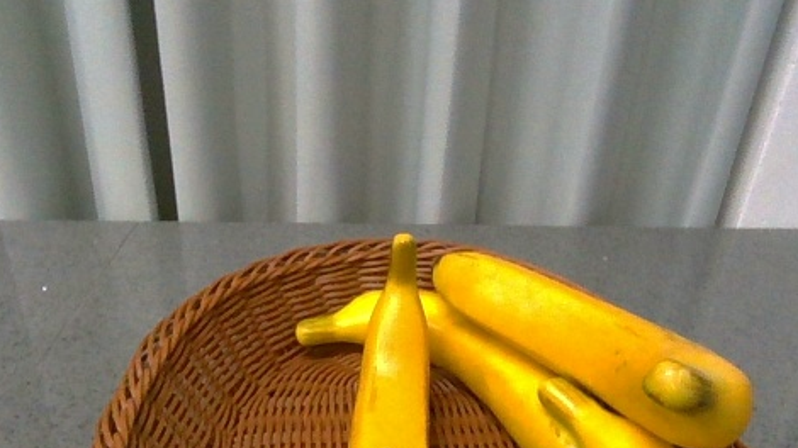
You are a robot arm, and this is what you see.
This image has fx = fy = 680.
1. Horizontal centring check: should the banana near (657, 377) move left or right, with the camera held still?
left
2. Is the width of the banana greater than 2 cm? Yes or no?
yes
